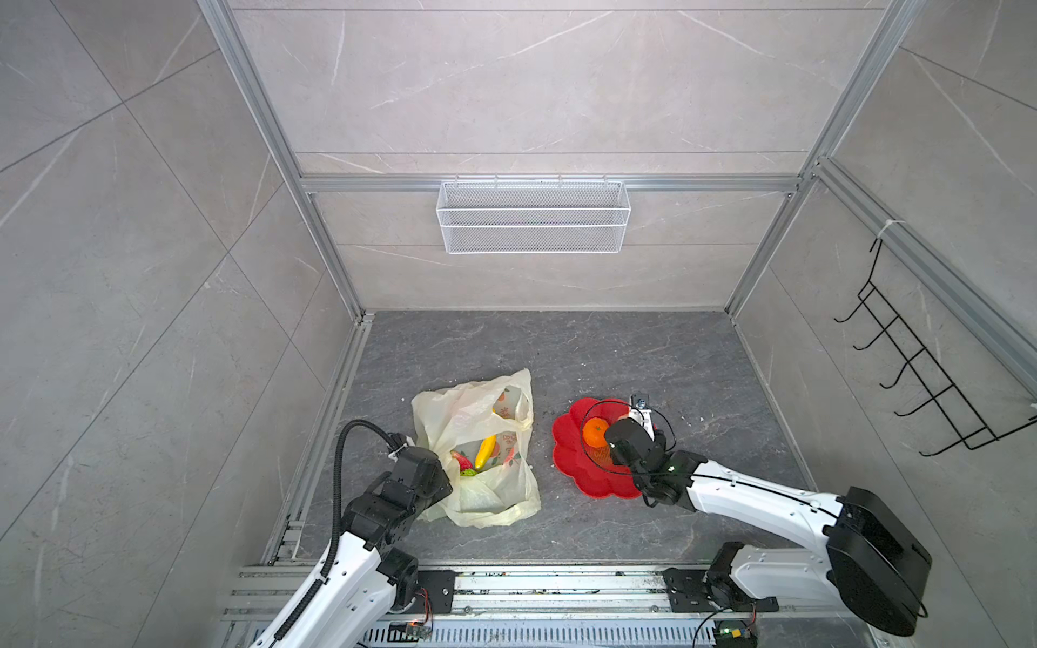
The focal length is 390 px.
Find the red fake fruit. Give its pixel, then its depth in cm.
(464, 464), 89.2 cm
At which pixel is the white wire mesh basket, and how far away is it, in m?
(471, 222), 0.952 m
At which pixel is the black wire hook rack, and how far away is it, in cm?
(976, 434), 58.9 cm
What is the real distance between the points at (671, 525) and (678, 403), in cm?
31.2
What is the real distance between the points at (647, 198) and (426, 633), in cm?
104.2
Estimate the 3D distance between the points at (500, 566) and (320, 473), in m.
0.465
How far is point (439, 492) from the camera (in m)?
0.724
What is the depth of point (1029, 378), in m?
0.513
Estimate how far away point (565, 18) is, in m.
0.701
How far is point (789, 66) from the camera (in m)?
0.770
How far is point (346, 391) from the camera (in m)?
1.062
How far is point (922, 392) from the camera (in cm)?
68.3
